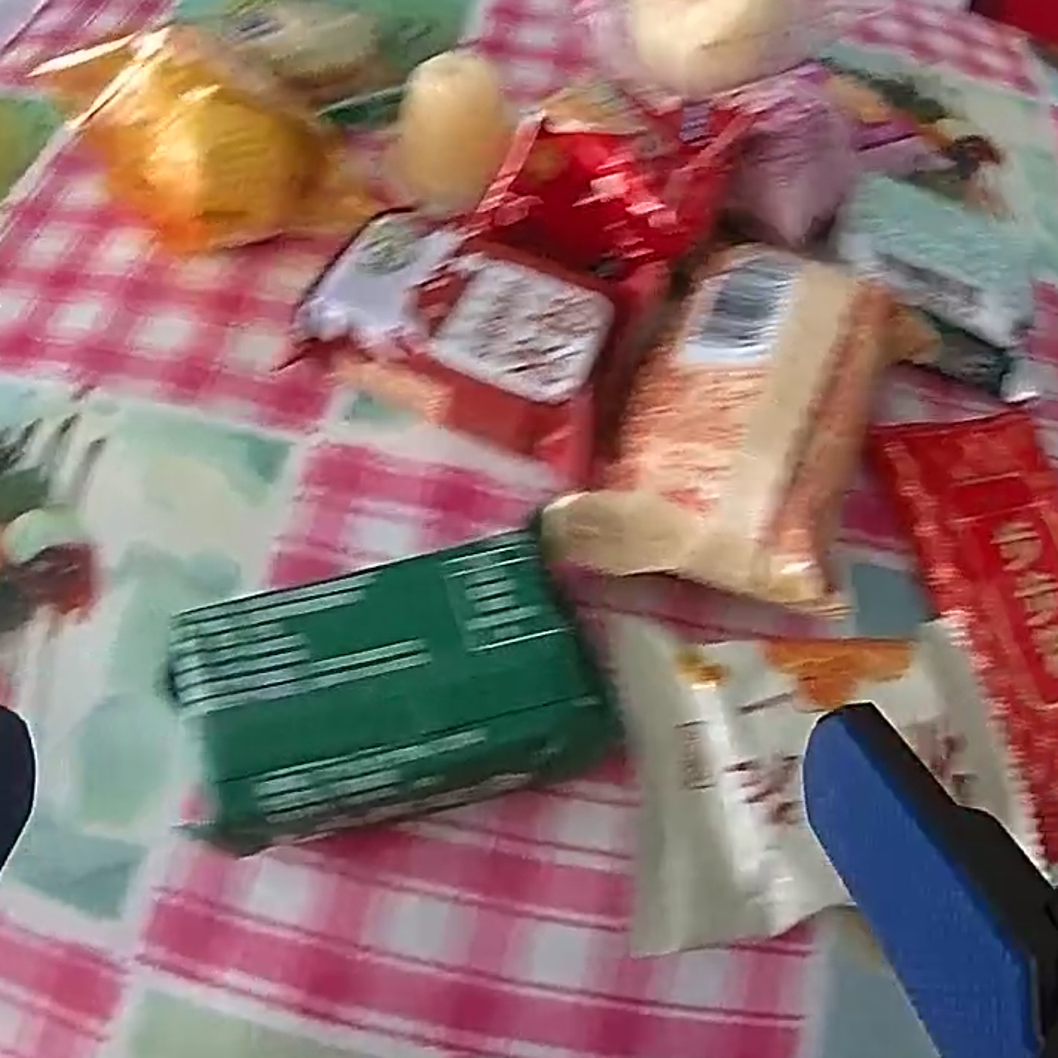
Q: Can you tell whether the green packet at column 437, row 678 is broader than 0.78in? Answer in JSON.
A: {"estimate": true}
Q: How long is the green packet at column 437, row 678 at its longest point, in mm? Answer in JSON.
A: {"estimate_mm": 70}
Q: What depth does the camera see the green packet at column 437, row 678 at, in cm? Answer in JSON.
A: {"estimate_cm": 15.4}
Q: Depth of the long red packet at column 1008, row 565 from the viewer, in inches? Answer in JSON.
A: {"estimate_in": 7.2}
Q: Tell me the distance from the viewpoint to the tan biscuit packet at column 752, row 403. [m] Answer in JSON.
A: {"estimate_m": 0.180}
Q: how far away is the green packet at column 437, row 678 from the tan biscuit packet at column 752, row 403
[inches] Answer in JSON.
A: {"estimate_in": 3.4}
